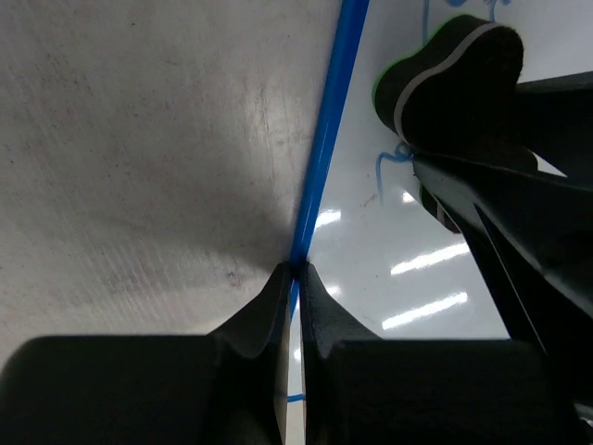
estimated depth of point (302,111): 4 inches
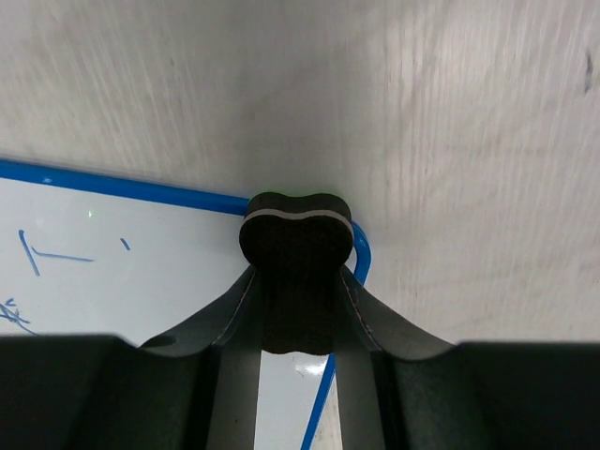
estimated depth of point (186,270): 6 inches
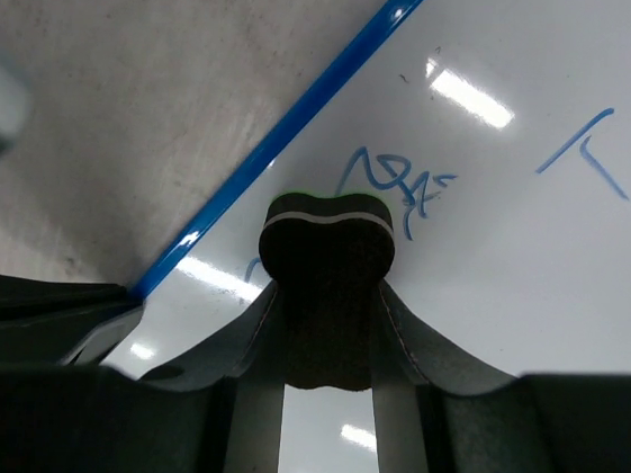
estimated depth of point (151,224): 6 inches
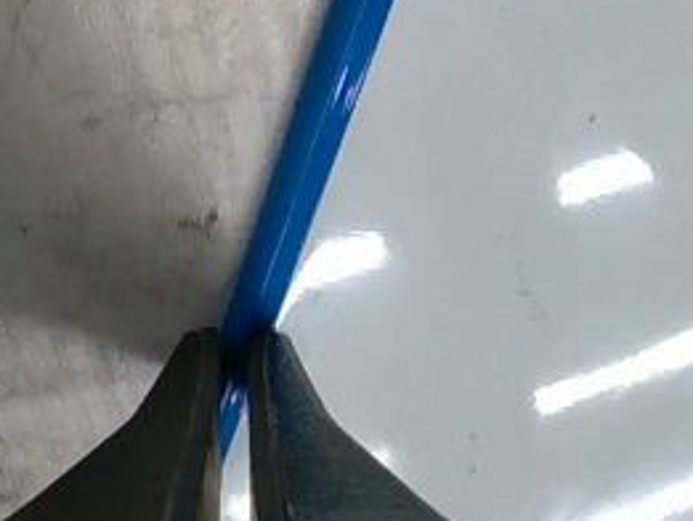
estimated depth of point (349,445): 4 inches
